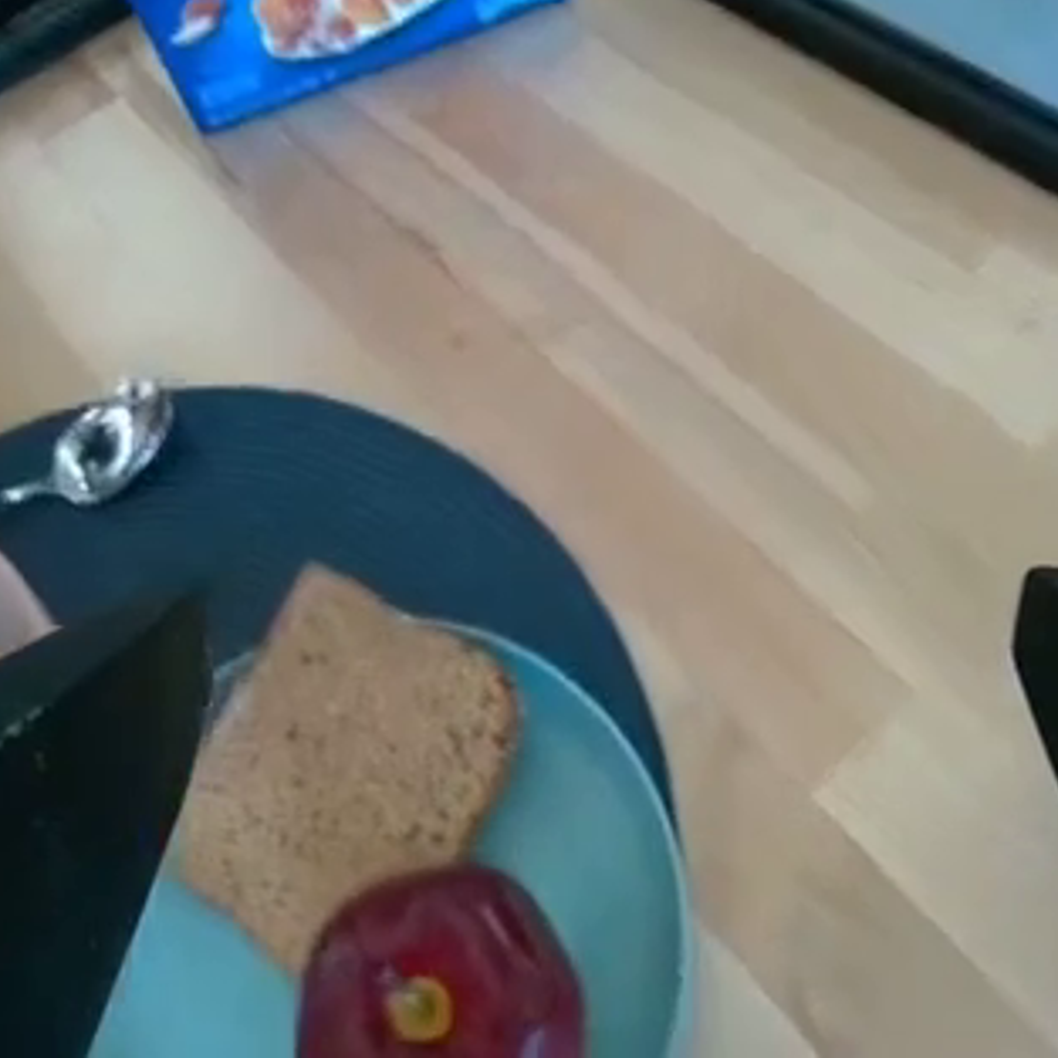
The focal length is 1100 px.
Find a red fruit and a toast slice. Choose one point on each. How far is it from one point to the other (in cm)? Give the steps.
Red fruit: at (437, 978), depth ≈ 24.2 cm
Toast slice: at (363, 738), depth ≈ 33.3 cm
Gap across the image ≈ 4.1 cm
Depth gap = 33.3 − 24.2 = 9.1 cm
Distance = √(gap across the image² + depth gap²) = √(4.1² + 9.1²) = 10.0 cm
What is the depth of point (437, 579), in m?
0.385
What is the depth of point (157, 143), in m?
0.547
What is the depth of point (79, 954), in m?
0.083
